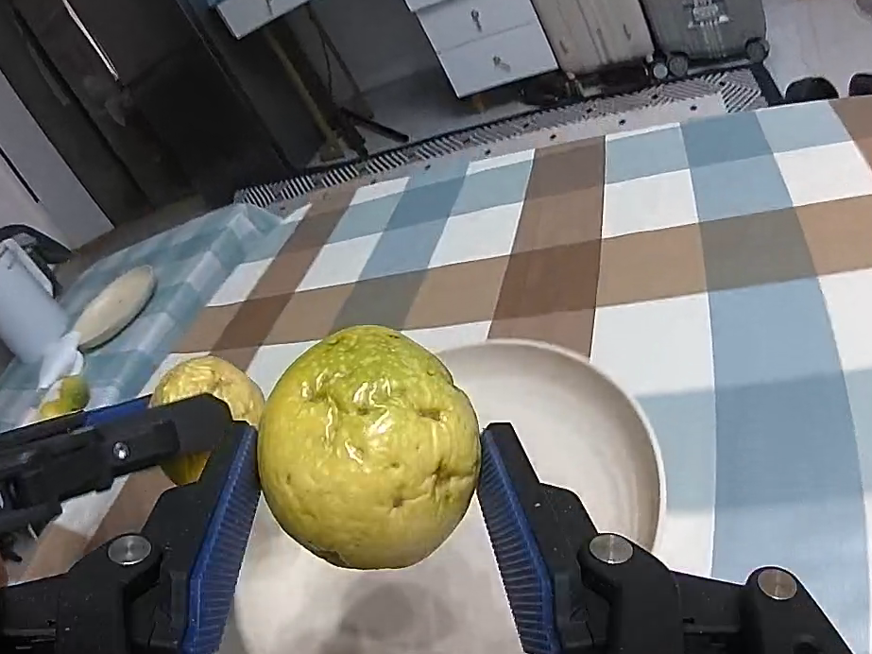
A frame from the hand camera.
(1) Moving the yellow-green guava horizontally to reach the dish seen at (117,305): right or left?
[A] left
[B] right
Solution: A
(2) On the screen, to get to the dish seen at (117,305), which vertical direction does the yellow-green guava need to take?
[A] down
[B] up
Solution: B
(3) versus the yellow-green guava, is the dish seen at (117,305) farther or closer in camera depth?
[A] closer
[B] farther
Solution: B
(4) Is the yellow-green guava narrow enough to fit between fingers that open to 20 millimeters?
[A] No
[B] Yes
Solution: A
